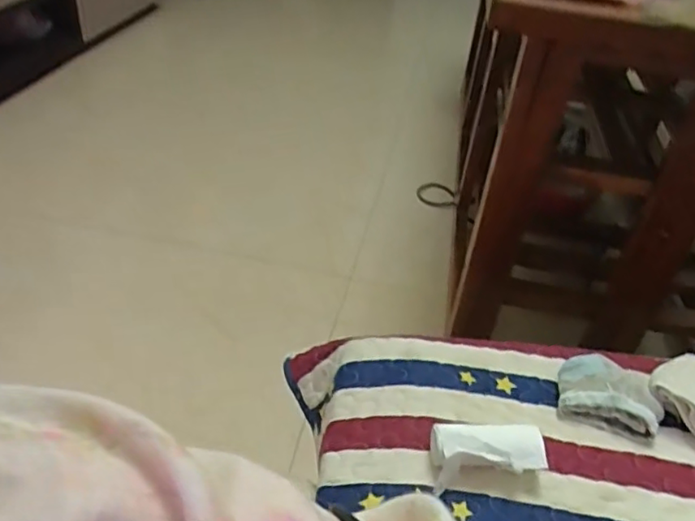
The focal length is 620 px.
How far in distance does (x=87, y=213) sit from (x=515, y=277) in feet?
3.89

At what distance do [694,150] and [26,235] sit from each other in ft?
4.99

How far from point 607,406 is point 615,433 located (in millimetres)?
26

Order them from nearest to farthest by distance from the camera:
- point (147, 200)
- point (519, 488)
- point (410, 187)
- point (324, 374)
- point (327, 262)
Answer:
point (519, 488), point (324, 374), point (327, 262), point (410, 187), point (147, 200)

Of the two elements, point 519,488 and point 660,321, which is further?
point 660,321

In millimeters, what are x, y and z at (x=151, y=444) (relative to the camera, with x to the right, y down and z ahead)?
(-71, 67, 228)

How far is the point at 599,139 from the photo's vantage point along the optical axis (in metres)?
1.62

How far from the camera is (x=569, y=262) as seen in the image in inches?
47.64

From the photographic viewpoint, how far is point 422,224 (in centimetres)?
156.4

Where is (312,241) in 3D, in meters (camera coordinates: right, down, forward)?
(-0.085, -0.047, 1.540)

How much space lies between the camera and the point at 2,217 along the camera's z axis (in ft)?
5.38

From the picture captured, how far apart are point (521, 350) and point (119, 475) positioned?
1.672ft

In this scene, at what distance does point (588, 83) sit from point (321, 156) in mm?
662

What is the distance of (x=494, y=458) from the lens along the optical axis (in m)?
0.51

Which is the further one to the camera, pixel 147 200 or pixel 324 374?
pixel 147 200

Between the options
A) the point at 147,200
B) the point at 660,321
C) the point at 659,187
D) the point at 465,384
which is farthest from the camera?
the point at 147,200

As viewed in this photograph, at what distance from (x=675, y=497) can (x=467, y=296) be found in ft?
2.05

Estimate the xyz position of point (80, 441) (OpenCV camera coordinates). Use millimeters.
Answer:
(-97, 66, 228)

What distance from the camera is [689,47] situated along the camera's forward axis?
711 mm

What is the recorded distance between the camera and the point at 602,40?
739 mm

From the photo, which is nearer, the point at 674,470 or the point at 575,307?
the point at 674,470

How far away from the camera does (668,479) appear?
528mm

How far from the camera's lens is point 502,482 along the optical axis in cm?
51.1
